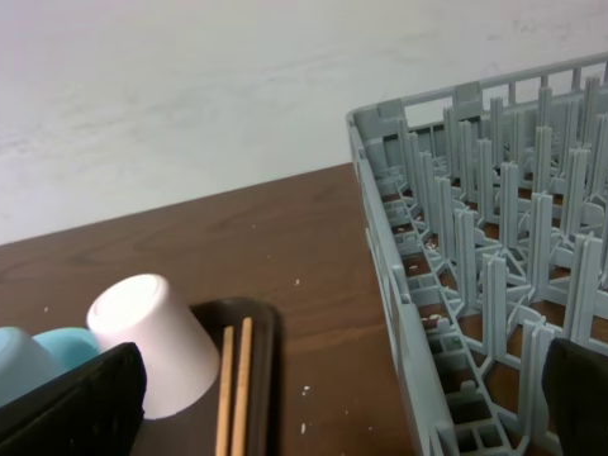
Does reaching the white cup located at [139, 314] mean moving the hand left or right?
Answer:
left
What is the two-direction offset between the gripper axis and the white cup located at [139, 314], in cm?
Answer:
left 12.7, down 9.2
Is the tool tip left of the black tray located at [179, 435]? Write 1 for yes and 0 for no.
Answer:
0
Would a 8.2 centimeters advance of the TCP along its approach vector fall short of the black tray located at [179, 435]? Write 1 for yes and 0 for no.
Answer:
1
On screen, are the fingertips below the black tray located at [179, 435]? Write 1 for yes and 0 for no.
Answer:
0
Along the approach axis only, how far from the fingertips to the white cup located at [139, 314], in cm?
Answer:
14.5
